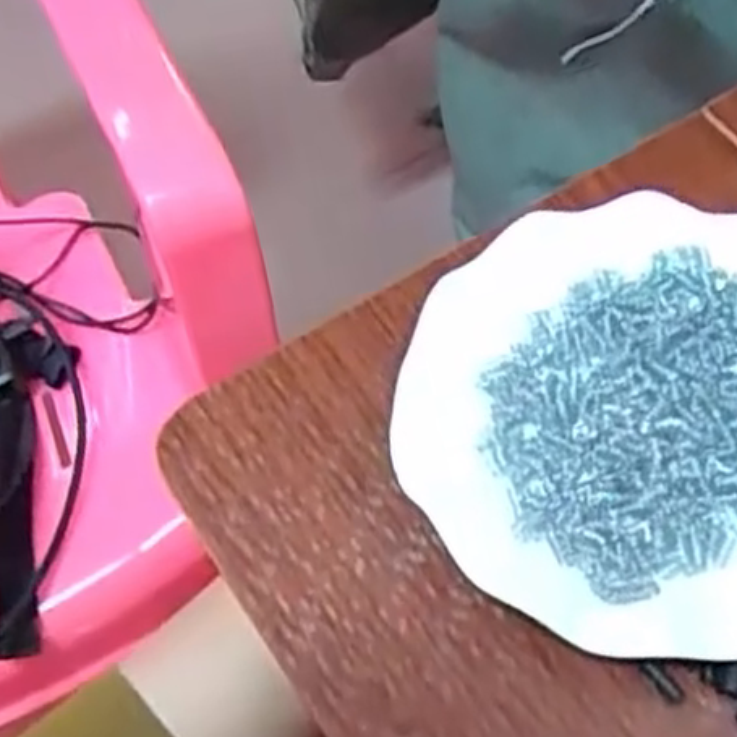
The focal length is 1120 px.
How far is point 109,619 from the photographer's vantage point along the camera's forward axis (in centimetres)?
62.9

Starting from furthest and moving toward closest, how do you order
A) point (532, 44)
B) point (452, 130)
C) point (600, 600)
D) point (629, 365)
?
point (452, 130) > point (532, 44) > point (629, 365) > point (600, 600)

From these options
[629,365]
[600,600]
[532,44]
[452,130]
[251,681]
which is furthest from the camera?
[452,130]

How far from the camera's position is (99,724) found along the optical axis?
18.80 inches

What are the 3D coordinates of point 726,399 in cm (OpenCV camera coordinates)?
(13.1, 1.1, 40.6)

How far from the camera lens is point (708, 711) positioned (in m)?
0.365

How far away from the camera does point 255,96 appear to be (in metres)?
1.063

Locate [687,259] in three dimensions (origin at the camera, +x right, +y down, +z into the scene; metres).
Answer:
(0.124, -0.042, 0.436)

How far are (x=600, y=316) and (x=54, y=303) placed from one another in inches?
16.05

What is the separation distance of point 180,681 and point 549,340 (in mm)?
216

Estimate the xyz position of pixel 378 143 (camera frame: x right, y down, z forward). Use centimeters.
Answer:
(1.0, -21.3, 108.4)

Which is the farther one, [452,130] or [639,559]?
[452,130]

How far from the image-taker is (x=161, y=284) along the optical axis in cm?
69.8

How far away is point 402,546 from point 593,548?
70mm

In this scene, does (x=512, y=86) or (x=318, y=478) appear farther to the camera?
(x=512, y=86)

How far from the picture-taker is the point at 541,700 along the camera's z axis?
0.376 m

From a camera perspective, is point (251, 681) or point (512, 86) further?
point (512, 86)

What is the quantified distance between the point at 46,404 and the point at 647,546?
0.436m

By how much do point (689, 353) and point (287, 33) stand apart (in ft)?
2.306

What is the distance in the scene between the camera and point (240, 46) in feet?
3.378

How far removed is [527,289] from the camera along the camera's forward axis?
437 millimetres

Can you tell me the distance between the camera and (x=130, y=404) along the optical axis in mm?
734

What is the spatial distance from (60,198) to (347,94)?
0.388 metres
